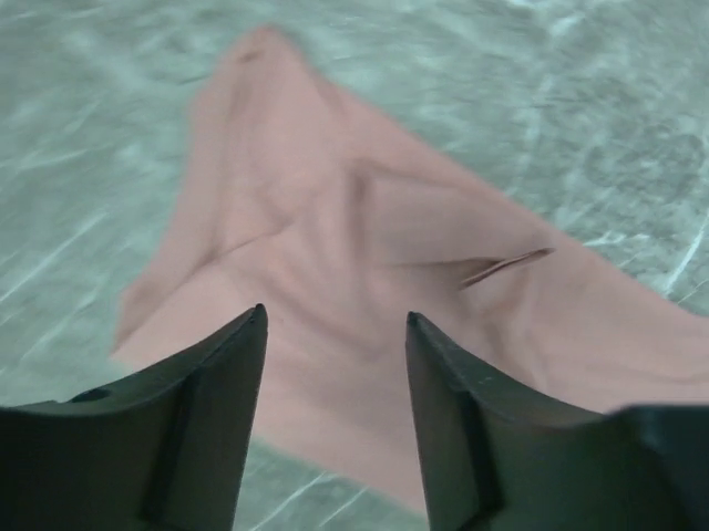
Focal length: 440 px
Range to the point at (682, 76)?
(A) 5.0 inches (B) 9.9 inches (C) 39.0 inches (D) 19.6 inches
(B)

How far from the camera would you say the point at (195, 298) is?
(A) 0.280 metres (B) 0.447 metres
(A)

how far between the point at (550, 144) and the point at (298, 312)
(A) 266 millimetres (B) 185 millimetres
(B)

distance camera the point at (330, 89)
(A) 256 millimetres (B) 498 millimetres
(A)

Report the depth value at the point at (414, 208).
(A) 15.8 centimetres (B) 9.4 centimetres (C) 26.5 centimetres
(C)

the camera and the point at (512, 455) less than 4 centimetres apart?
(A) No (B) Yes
(A)

